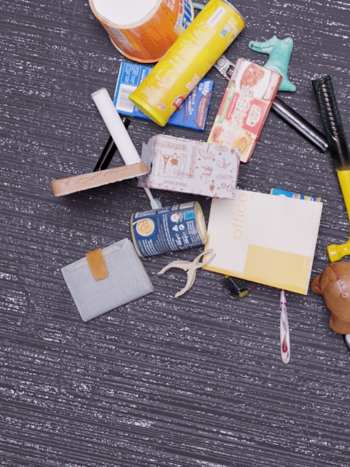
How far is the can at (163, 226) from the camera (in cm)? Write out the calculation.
Edge pixels: (132, 236), (205, 221)
True size ≈ 12.3 cm
Size in the image = √((205 − 132)² + (236 − 221)²) = 75 px
Focal length ≈ 590 px
Depth = focal length × true size ÷ size in the image = 590 × 12.3 ÷ 75 = 96.8 cm
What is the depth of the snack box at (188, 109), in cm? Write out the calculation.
Edge pixels: (115, 86), (209, 106)
True size ≈ 16.0 cm
Size in the image = √((209 − 115)² + (106 − 86)²) = 96 px
Depth = focal length × true size ÷ size in the image = 590 × 16.0 ÷ 96 = 98.3 cm
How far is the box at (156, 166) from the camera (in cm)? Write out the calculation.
Edge pixels: (51, 182), (236, 184)
True size ≈ 27.8 cm
Size in the image = √((236 − 51)² + (184 − 182)²) = 185 px
Depth = focal length × true size ÷ size in the image = 590 × 27.8 ÷ 185 = 88.7 cm
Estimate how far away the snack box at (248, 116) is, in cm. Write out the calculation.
Edge pixels: (276, 72), (241, 162)
True size ≈ 15.7 cm
Size in the image = √((276 − 241)² + (162 − 72)²) = 97 px
Depth = focal length × true size ÷ size in the image = 590 × 15.7 ÷ 97 = 95.5 cm
